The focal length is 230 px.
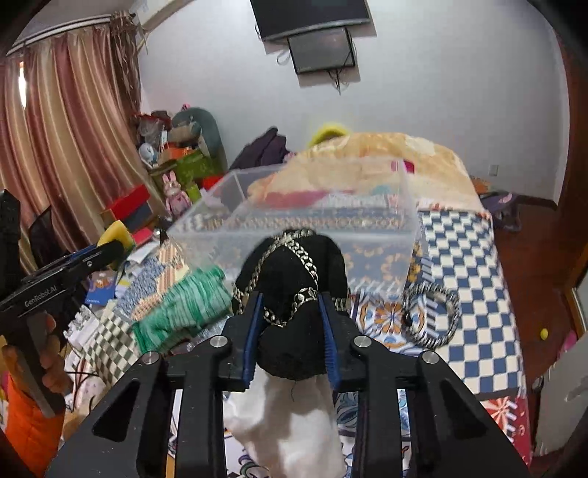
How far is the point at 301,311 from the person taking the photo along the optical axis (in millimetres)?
108

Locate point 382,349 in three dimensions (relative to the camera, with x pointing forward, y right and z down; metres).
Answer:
(0.070, 0.034, 0.038)

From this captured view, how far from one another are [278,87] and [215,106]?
562 millimetres

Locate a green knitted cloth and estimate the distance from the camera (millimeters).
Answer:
[183, 309], 172 millimeters

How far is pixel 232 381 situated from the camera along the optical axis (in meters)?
0.063

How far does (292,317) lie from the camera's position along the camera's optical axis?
0.109 meters

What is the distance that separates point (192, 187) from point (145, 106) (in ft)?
4.989

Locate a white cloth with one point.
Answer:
(294,422)

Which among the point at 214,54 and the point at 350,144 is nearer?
the point at 350,144

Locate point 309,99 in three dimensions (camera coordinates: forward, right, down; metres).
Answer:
(1.332, 0.155, -0.995)

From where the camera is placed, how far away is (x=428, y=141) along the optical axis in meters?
0.680

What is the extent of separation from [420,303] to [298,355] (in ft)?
0.472

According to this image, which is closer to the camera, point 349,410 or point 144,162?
point 349,410

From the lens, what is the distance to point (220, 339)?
0.251ft

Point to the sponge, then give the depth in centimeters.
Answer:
(115, 232), 16.1 centimeters

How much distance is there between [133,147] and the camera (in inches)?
57.43

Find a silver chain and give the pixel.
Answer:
(308, 295)

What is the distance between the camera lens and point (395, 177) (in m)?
0.263

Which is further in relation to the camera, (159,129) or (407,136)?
(159,129)

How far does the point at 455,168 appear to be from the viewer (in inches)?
23.38

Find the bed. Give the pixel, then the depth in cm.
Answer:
(470,294), 16.1 cm

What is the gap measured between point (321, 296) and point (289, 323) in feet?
0.070

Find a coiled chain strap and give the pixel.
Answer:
(432, 316)
